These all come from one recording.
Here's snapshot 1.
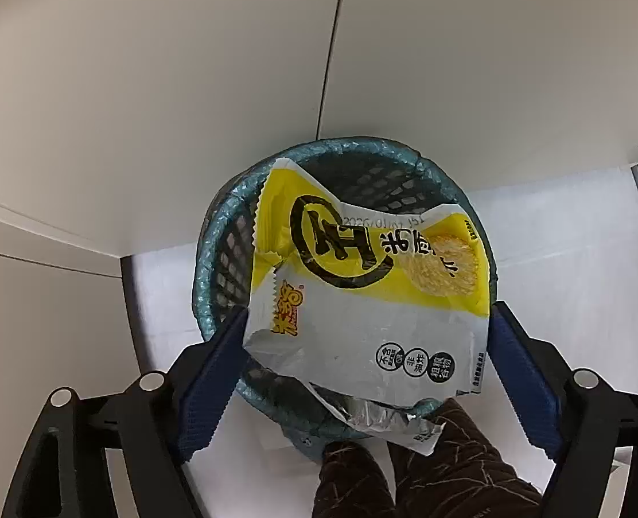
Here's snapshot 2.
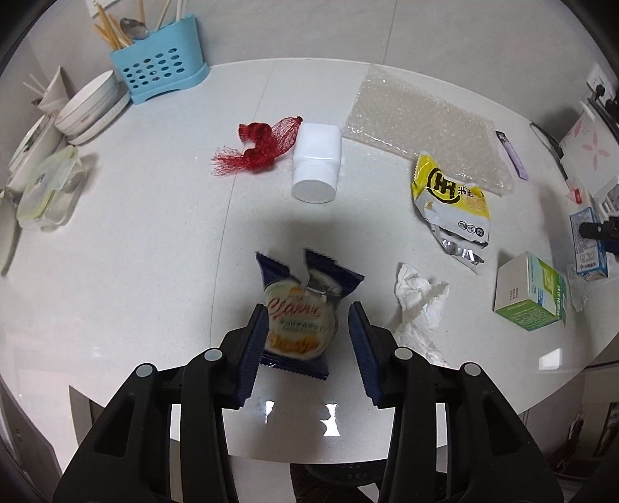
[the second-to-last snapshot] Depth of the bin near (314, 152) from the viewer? roughly 12.3 inches
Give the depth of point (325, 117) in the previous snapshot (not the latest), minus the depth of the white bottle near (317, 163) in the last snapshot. 4.5 inches
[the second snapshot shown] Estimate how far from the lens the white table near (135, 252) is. roughly 7.7 inches
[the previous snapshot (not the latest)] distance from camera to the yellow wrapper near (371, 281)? roughly 4.7 inches
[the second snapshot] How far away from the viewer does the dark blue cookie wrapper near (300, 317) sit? roughly 5.4 inches
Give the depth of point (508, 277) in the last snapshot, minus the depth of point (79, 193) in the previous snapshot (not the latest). -6.2 inches
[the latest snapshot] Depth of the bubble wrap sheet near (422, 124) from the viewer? roughly 10.1 inches
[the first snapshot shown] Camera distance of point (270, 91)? roughly 9.4 inches
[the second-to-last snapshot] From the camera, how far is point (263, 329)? roughly 4.5 inches
